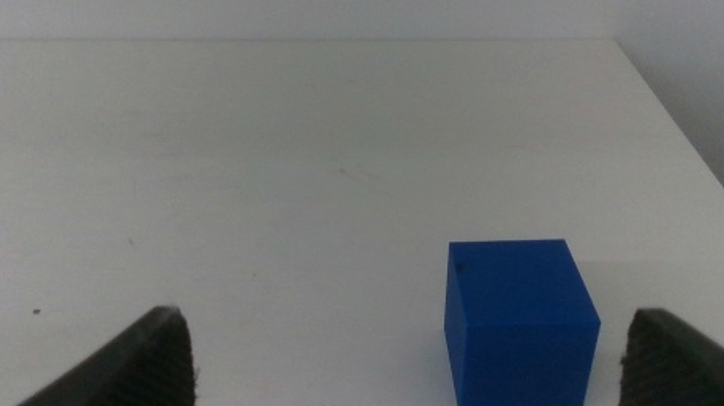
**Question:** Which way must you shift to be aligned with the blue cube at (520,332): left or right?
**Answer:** right

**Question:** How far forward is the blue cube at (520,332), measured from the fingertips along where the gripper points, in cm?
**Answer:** 12.2 centimeters

